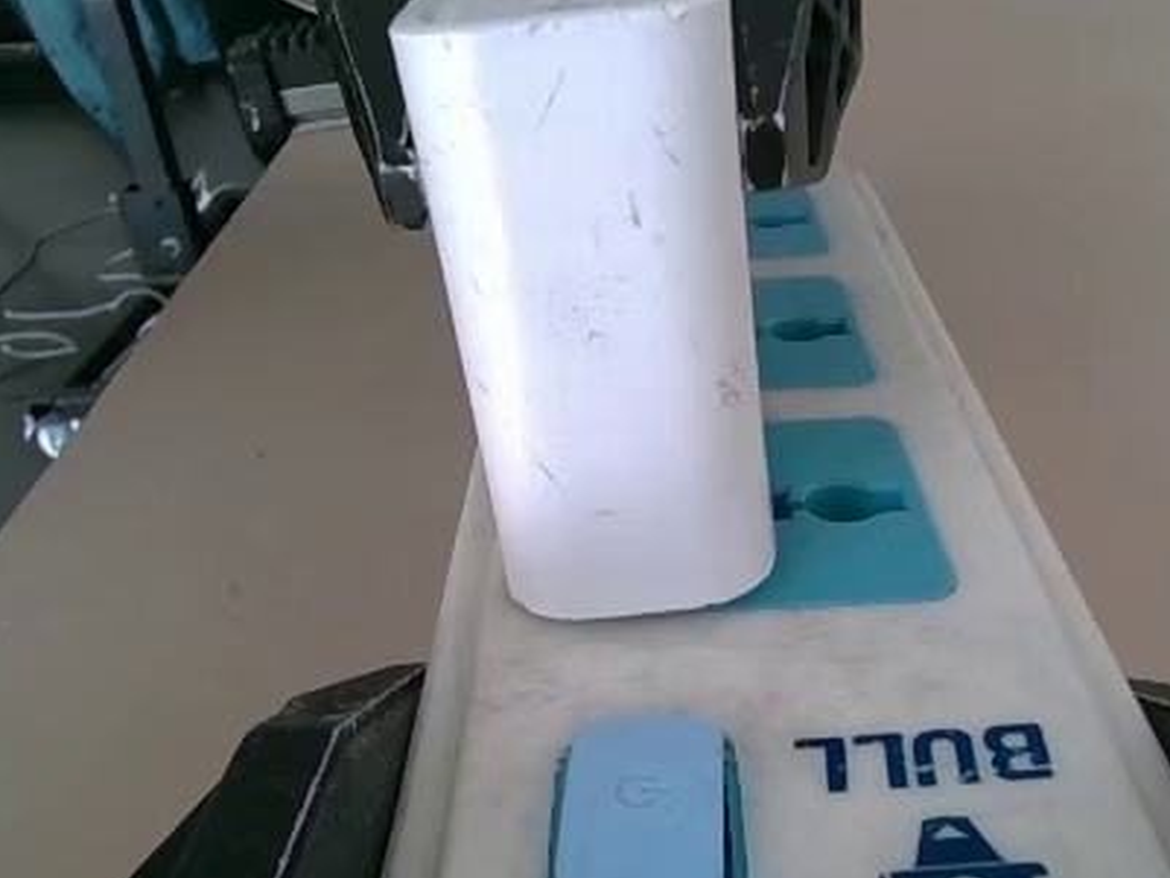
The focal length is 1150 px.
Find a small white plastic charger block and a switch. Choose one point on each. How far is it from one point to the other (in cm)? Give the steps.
Small white plastic charger block: pixel (567, 74), depth ≈ 7.3 cm
Switch: pixel (640, 859), depth ≈ 7.0 cm
Offset in the image plane ≈ 5.0 cm
Depth offset = 7.3 - 7.0 = 0.3 cm
Total distance = sqrt(offset in the image plane^2 + depth offset^2) = sqrt(5.0^2 + 0.3^2) = 5.0 cm
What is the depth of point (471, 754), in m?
0.08
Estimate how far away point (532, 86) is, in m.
0.07
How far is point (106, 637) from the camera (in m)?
0.16
